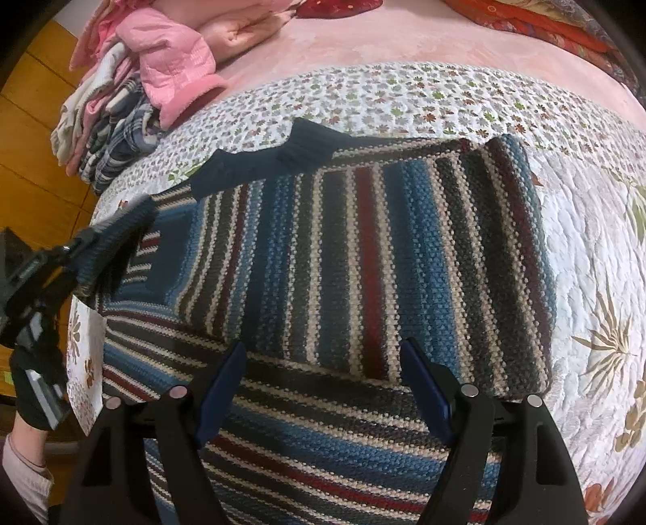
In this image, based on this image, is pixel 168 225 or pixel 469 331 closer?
pixel 469 331

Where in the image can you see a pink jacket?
(174, 69)

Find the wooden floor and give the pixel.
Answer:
(32, 121)

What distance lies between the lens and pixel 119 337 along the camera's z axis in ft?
0.834

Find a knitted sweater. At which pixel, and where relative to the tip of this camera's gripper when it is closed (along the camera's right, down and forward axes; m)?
[363, 250], offset (0.027, -0.053, 0.036)

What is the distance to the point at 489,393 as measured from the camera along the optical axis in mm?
101

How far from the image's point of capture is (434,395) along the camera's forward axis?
7.4cm

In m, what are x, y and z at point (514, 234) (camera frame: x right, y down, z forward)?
(0.114, -0.024, 0.113)

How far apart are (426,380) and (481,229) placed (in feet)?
0.340

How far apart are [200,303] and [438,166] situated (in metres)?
0.221

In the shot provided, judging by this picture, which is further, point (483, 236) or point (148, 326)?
point (148, 326)

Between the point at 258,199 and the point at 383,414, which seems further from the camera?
the point at 258,199

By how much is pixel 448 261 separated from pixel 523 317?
6.0 cm

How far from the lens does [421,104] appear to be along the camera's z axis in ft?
0.660

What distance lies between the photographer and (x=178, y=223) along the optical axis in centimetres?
25.5

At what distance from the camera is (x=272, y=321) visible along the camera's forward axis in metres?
0.170

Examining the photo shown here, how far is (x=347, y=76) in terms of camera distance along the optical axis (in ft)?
0.812

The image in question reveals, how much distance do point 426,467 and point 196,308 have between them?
0.715 feet

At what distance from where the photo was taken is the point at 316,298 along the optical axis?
0.167 m

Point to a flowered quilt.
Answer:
[586,242]

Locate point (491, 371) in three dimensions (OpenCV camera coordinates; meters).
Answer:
(0.093, 0.054, 0.106)

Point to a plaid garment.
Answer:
(117, 137)
